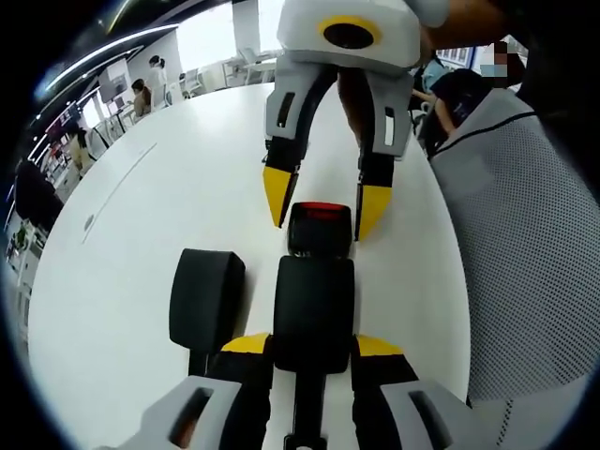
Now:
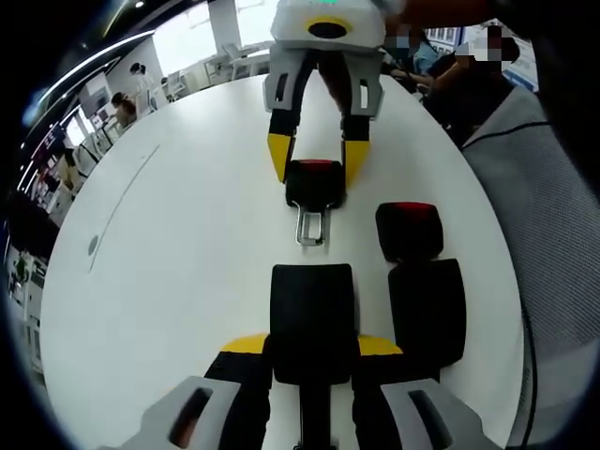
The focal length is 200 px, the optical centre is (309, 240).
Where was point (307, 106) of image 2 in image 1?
hidden
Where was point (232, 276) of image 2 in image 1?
[174, 251]
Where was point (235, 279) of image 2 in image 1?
[175, 254]
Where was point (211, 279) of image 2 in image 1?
[160, 253]
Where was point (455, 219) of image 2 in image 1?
[397, 225]
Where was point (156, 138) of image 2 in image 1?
[156, 134]
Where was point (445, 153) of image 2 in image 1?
[411, 162]
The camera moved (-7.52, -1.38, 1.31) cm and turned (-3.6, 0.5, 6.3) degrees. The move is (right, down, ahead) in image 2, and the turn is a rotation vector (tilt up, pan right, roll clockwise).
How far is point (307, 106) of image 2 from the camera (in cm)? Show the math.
Match in image 1: hidden, so can't triangulate
Depth by eye ≈ 30.6 cm
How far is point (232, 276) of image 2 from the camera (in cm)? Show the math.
Match in image 1: (174, 251)
Lens distortion: too large to triangulate
Depth by eye ≈ 16.0 cm
